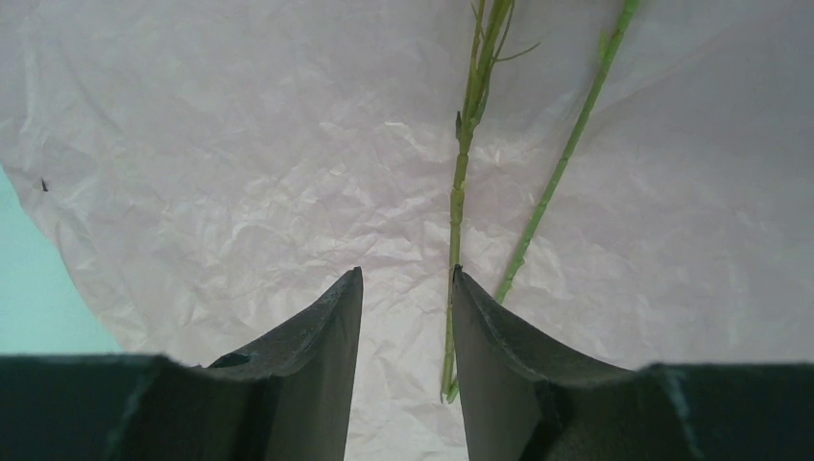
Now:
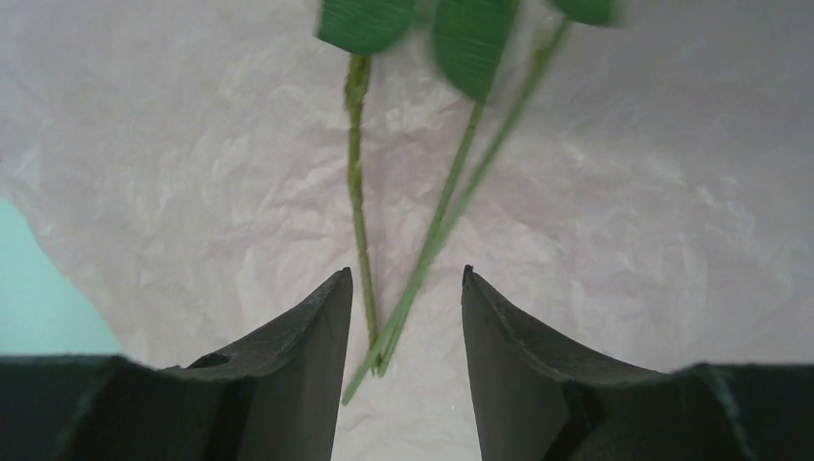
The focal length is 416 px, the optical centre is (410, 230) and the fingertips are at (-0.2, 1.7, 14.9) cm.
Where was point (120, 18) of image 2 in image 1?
[228, 55]
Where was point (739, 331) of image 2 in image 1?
[773, 334]
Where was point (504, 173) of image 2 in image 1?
[583, 201]
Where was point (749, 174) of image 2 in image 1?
[778, 198]
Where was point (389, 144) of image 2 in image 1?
[481, 176]
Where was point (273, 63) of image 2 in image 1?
[380, 102]
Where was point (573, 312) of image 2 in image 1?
[638, 324]
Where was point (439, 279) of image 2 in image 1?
[518, 299]
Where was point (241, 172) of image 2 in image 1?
[330, 200]
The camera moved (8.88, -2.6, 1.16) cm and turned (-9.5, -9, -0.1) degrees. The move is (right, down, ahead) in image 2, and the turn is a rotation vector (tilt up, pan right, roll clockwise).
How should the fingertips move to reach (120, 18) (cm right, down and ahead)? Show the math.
Match in image 1: (228, 55)
Lens distortion: small
Without the rotation = (228, 55) rotated by (9.5, 9, 0.1) degrees = (290, -20)
Parallax in x = 290 - 120 = 170 px
Pixels from centre = 290 - 410 = -120 px
Depth = (focal length × move right - pixels from centre × move ahead) / parallax = (416 × 8.88 - (-120) × 1.16) / 170 = (3694.08 - (-139.2)) / 170 = 3833.28 / 170 = 22.5 cm
Right of the camera ≈ -16.0 cm
Down from the camera ≈ -11.7 cm
From the fingertips = (right, down, depth) - fingertips = (-16.0, -11.7, 22.5) - (-0.2, 1.7, 14.9) = (-15.8, -13.4, 7.6) cm
Between the fingers? no
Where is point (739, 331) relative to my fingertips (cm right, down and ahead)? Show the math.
Match in image 1: (773, 334)
Lens distortion: small
Without the rotation = (773, 334) rotated by (9.5, 9, 0.1) degrees = (893, 275)
Parallax in x = 893 - 739 = 154 px
Pixels from centre = 893 - 410 = 483 px
Depth = (focal length × move right - pixels from centre × move ahead) / parallax = (416 × 8.88 - 483 × 1.16) / 154 = (3694.08 - 560.28) / 154 = 3133.8 / 154 = 20.3 cm
Right of the camera ≈ 16.3 cm
Down from the camera ≈ 5.0 cm
From the fingertips = (right, down, depth) - fingertips = (16.3, 5.0, 20.3) - (-0.2, 1.7, 14.9) = (16.5, 3.3, 5.4) cm
Between the fingers? no
